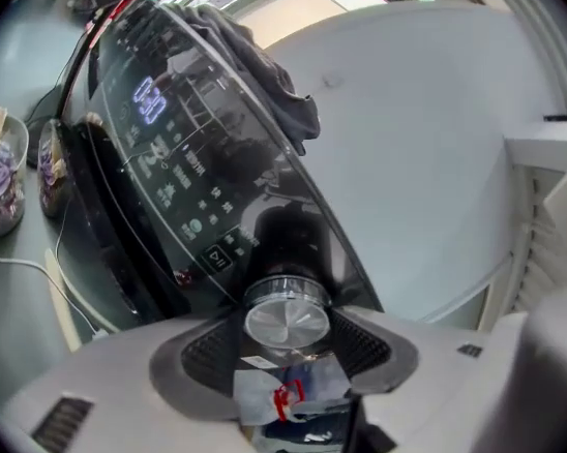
> How far does the camera sit from the glossy black control panel @ (168, 163), in cm? Round it. Answer in JSON.
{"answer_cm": 8}
> Give me the range from the camera to the spot at pixel (379, 214). Report lengths in cm. Round it. Answer in JSON.
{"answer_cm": 78}
> Depth-wise, the round silver dial @ (286, 312) or the spot at pixel (384, 264): which comes first? Answer in JSON.
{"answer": "round silver dial @ (286, 312)"}
> Which is nearer to the camera, would you say: the spot at pixel (392, 291) or the spot at pixel (190, 167)? Answer in JSON.
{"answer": "spot at pixel (190, 167)"}
